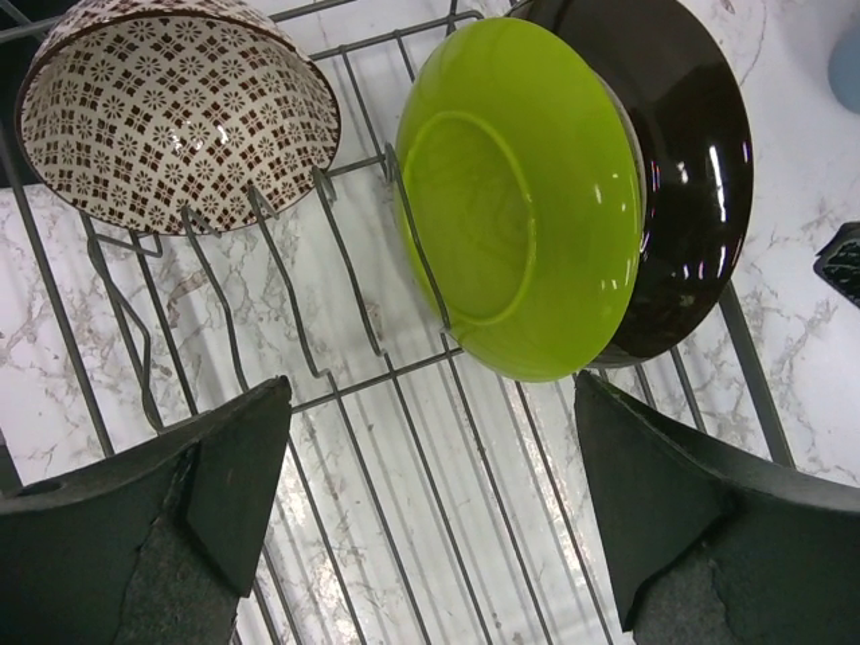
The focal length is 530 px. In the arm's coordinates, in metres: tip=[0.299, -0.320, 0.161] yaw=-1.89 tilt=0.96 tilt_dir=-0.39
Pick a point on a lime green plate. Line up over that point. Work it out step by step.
Lime green plate: at (515, 153)
Where the gripper would land: (411, 379)
Offset right in the picture ≈ 0.032 m
Offset up in the picture ≈ 0.080 m
Picture right, in the arm's axes = (cos(yaw), sin(yaw)) = (cos(-1.89), sin(-1.89)) = (-0.314, -0.949)
Picture up, in the arm's axes = (-sin(yaw), cos(yaw)) = (0.949, -0.314)
Move = offset right · picture right + offset up · picture up = 0.032 · (-0.314, -0.949) + 0.080 · (0.949, -0.314) = (0.066, -0.055) m
New position = tip + move = (0.299, -0.320) + (0.066, -0.055) = (0.365, -0.375) m
Distance to move = √(0.066² + (-0.055)²) = 0.086 m
Lined up to begin with (within 0.02 m)? 0.086 ≥ 0.02, so no
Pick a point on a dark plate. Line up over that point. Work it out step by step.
Dark plate: at (649, 47)
Where the gripper would land: (411, 379)
Offset right in the picture ≈ 0.073 m
Offset up in the picture ≈ 0.108 m
Picture right, in the arm's axes = (cos(yaw), sin(yaw)) = (cos(-1.89), sin(-1.89)) = (-0.314, -0.949)
Picture up, in the arm's axes = (-sin(yaw), cos(yaw)) = (0.949, -0.314)
Move = offset right · picture right + offset up · picture up = 0.073 · (-0.314, -0.949) + 0.108 · (0.949, -0.314) = (0.080, -0.103) m
New position = tip + move = (0.299, -0.320) + (0.080, -0.103) = (0.379, -0.423) m
Distance to move = √(0.080² + (-0.103)²) = 0.130 m
Lined up to begin with (within 0.02 m)? 0.130 ≥ 0.02, so no
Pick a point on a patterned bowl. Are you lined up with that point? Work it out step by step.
Patterned bowl: at (163, 106)
Where the gripper would land: (411, 379)
Offset right in the picture ≈ -0.116 m
Offset up in the picture ≈ 0.127 m
Picture right, in the arm's axes = (cos(yaw), sin(yaw)) = (cos(-1.89), sin(-1.89)) = (-0.314, -0.949)
Picture up, in the arm's axes = (-sin(yaw), cos(yaw)) = (0.949, -0.314)
Move = offset right · picture right + offset up · picture up = -0.116 · (-0.314, -0.949) + 0.127 · (0.949, -0.314) = (0.157, 0.070) m
New position = tip + move = (0.299, -0.320) + (0.157, 0.070) = (0.456, -0.250) m
Distance to move = √(0.157² + 0.070²) = 0.172 m
Lined up (within 0.02 m)? 0.172 ≥ 0.02, so no
